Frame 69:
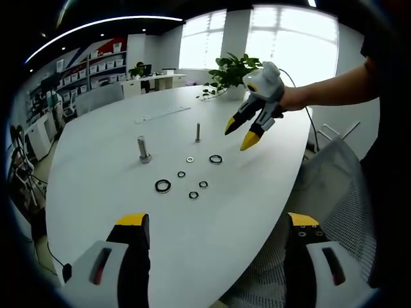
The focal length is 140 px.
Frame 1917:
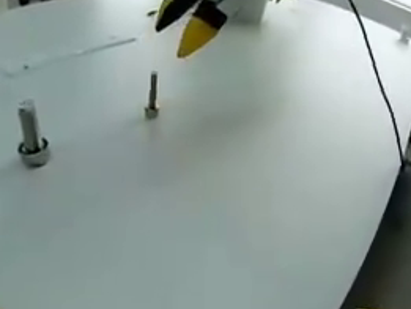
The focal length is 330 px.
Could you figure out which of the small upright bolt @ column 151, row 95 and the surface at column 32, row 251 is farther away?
the small upright bolt @ column 151, row 95
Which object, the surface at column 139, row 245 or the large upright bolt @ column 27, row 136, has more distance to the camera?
the large upright bolt @ column 27, row 136
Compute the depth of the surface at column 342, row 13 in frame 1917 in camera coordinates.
1.674 metres
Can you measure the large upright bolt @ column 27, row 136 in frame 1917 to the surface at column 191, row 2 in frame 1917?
0.232 metres
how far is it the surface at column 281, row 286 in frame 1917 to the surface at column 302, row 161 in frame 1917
0.183 metres
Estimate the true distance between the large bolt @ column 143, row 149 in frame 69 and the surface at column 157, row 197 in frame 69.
0.124 metres
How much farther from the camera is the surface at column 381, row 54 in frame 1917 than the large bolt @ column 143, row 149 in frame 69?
0.713 metres
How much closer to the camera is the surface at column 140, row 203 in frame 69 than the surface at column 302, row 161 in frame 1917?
0.170 metres
